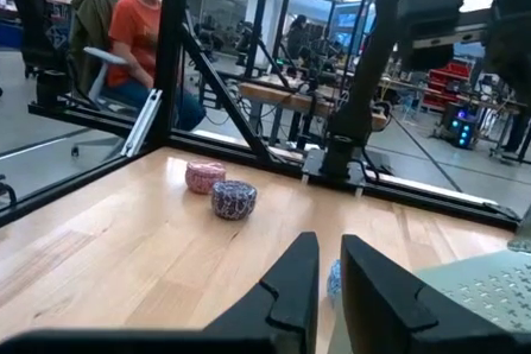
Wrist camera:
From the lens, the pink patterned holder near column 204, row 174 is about 58.9 cm away.
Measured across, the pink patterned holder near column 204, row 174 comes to 6.1 cm.
